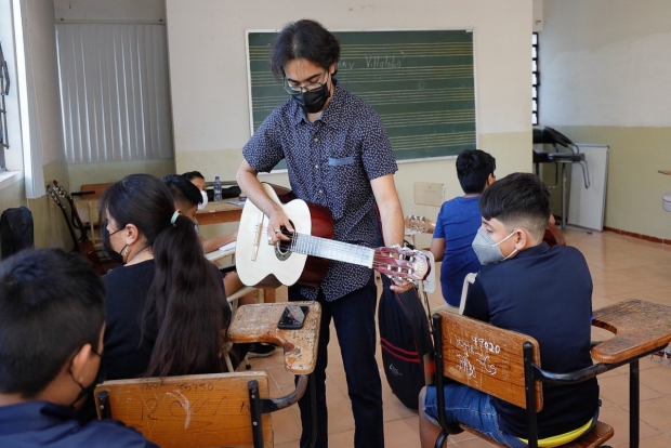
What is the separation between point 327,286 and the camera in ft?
7.13

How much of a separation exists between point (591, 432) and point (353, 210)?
3.15 feet

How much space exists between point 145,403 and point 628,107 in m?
6.33

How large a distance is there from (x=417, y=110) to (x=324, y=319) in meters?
4.01

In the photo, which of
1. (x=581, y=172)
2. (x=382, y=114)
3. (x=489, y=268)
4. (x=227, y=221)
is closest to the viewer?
(x=489, y=268)

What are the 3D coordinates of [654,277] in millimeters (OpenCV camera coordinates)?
(2462, 414, 5160)

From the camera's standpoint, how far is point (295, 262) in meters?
2.21

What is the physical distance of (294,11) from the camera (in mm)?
5516

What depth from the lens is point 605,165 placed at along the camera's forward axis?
6.91 metres

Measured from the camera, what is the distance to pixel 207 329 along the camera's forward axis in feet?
5.26

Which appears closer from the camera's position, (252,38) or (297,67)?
(297,67)

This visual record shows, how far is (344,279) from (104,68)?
4.87 m

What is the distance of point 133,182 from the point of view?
5.95 feet

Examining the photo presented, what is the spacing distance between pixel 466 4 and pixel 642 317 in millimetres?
4636

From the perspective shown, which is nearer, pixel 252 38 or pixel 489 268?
pixel 489 268

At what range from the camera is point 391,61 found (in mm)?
5781

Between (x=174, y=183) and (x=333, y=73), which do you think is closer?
(x=333, y=73)

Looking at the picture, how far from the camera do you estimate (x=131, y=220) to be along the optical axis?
5.86ft

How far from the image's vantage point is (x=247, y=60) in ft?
17.6

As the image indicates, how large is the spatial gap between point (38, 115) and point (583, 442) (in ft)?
12.1

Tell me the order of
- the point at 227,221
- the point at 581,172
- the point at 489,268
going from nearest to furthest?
the point at 489,268, the point at 227,221, the point at 581,172

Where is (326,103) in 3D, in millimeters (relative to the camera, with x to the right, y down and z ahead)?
(-29, -385, 2131)

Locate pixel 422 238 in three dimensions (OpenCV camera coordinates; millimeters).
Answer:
(808, 135, 6195)
